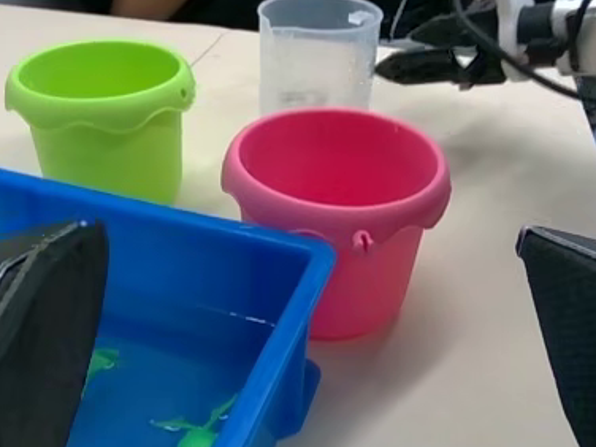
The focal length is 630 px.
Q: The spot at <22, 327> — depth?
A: 6.5 cm.
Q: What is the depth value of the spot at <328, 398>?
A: 30.9 cm.
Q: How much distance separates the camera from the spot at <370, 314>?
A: 32.7 cm.
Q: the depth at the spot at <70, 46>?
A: 42.2 cm.
